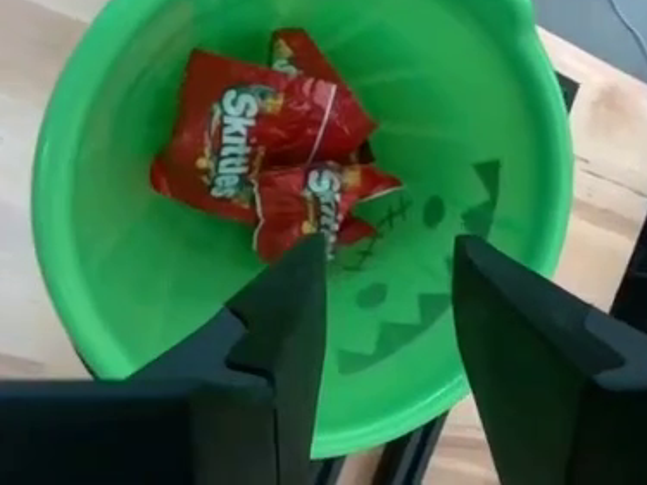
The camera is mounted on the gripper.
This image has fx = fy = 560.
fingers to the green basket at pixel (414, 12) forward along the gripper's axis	11.1 centimetres
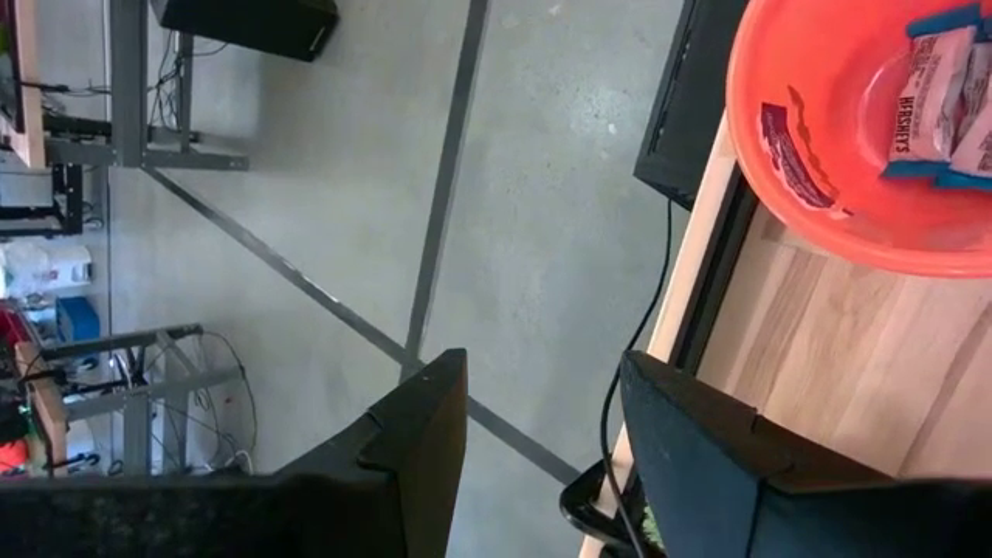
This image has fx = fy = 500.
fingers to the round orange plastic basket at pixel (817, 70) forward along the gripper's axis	20.8 centimetres
